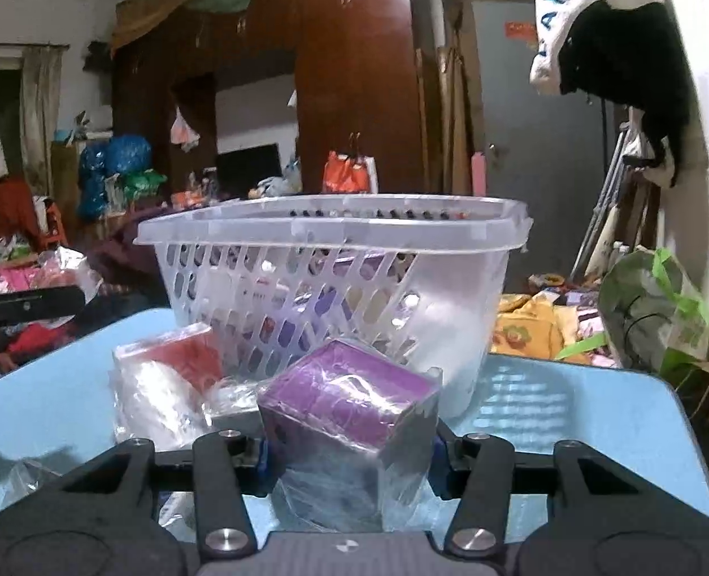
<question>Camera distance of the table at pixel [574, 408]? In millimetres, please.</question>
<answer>255 millimetres</answer>
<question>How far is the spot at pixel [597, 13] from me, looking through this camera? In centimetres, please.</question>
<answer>81.7 centimetres</answer>
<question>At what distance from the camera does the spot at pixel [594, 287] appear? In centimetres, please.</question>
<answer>145.3 centimetres</answer>
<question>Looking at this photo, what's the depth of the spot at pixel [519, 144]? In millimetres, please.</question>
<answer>2333 millimetres</answer>
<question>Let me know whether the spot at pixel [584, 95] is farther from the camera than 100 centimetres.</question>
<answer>yes</answer>
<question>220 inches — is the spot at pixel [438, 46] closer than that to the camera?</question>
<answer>yes</answer>
